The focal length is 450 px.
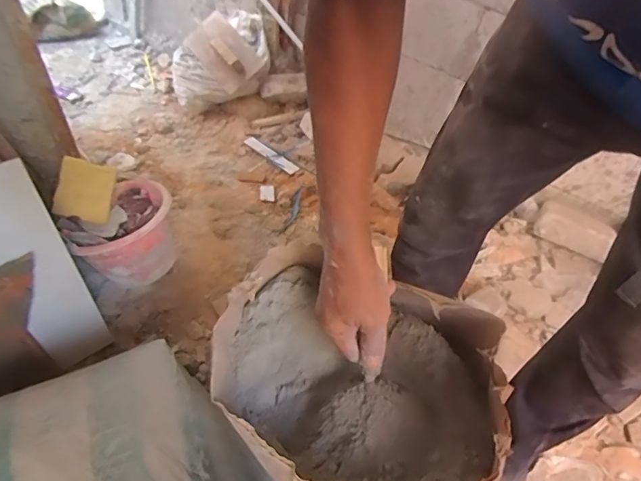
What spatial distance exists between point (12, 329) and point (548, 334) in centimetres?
111.7

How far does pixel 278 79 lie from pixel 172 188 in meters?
0.50

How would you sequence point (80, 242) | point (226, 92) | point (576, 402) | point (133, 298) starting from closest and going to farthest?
1. point (576, 402)
2. point (80, 242)
3. point (133, 298)
4. point (226, 92)

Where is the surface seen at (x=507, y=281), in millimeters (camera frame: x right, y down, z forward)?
(481, 105, 1148)

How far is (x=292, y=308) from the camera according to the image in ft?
1.75

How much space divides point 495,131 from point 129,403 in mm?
532

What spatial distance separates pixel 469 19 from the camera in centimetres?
116.4

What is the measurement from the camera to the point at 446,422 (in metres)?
0.46

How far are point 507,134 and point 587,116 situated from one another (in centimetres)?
8.5

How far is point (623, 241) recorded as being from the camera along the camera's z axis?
0.57m

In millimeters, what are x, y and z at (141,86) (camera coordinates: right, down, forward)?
(-672, -578, 1677)

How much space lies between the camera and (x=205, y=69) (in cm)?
150.4

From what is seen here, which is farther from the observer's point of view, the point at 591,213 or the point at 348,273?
the point at 591,213

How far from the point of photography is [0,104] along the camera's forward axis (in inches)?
35.22

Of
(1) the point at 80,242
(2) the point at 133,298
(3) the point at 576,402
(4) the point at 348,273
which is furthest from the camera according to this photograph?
(2) the point at 133,298

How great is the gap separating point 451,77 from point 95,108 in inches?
47.25

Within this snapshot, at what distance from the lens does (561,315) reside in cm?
110.2

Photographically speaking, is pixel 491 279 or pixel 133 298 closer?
pixel 133 298

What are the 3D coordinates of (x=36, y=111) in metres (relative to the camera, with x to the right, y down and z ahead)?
(-0.608, -0.276, 0.956)

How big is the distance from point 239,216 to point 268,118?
458 mm

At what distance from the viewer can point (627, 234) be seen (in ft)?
1.83

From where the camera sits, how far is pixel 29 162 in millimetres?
971

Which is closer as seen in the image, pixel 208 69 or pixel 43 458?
pixel 43 458
